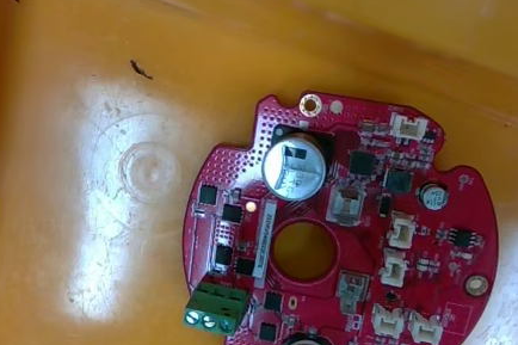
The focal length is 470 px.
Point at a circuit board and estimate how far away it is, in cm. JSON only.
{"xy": [411, 263], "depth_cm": 13.3}
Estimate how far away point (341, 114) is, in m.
0.127
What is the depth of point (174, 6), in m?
0.128
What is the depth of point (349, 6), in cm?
12.6
